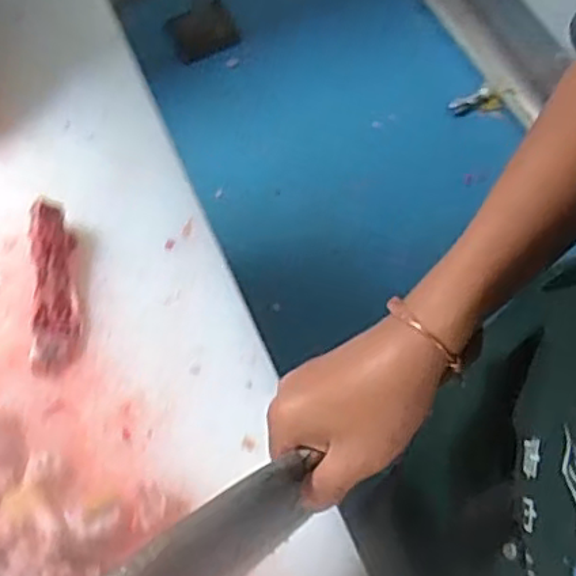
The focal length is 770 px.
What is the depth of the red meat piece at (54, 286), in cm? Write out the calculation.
Opposite edges: (52, 201), (54, 372)
True size ≈ 14.1 cm
Apparent size = √((54 - 52)² + (372 - 201)²) = 171 px
Distance = focal length · true size / apparent size = 770 · 14.1 / 171 = 63.5 cm
